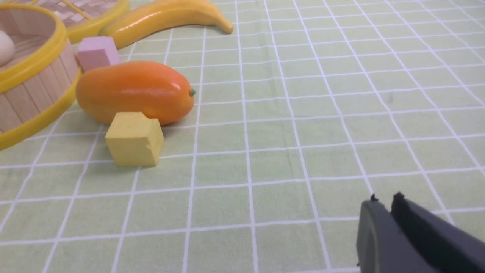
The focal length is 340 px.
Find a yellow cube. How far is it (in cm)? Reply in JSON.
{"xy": [133, 137], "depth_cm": 29.3}
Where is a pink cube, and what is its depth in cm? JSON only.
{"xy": [98, 55], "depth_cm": 41.2}
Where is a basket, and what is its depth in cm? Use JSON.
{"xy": [39, 77], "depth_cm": 34.1}
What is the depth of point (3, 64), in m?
0.398
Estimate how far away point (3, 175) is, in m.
0.321
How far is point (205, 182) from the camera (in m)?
0.300
